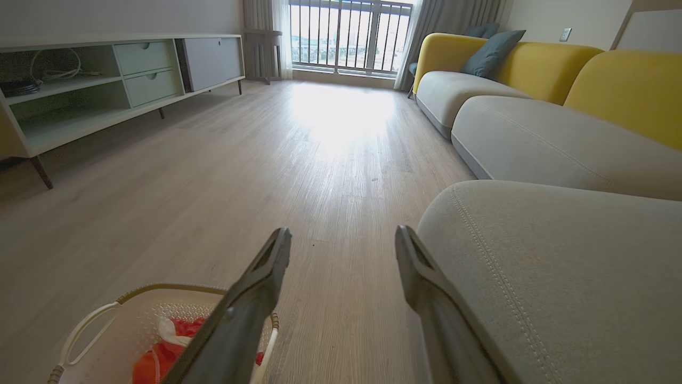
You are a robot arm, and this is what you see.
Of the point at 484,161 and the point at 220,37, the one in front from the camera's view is the point at 484,161.
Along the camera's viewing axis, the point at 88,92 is 1.3 m out.
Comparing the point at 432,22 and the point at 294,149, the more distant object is the point at 432,22.
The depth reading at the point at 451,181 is 1.3 m.
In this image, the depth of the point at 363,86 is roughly 3.6 m.
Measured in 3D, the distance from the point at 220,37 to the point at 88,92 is 1.1 m.
